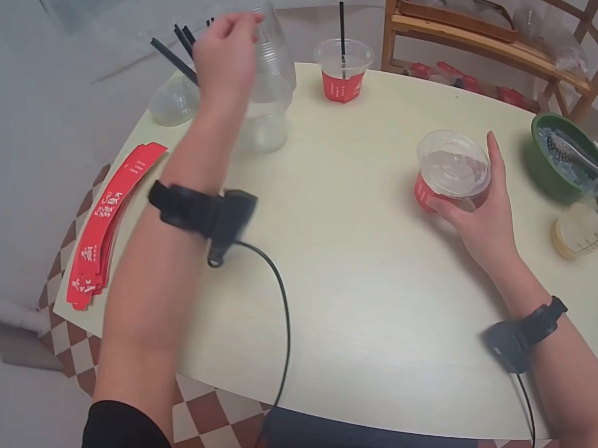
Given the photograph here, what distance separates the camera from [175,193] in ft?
0.89

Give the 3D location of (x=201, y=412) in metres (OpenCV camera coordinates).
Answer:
(-0.354, 0.638, 0.904)

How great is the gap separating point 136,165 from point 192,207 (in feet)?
1.00

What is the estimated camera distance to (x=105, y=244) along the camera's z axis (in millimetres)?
420

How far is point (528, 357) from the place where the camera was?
27.1 cm

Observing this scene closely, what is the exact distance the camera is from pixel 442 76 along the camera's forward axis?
2.937 feet

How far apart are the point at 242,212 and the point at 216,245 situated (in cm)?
4.0

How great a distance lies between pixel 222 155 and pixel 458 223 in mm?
277

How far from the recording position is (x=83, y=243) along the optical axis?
42.4 centimetres

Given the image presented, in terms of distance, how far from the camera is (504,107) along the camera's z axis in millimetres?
481

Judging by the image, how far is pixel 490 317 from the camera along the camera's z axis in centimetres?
32.9

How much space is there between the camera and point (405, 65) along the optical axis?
3.259 feet

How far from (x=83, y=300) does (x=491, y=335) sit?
0.59 meters

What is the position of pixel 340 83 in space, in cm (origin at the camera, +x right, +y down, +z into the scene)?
(6.4, -23.6, 48.2)

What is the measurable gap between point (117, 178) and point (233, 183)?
224 millimetres

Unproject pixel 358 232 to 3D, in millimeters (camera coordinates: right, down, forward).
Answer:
(76, 10, 397)

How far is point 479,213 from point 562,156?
24.4 centimetres

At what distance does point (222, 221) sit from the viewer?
0.946 feet
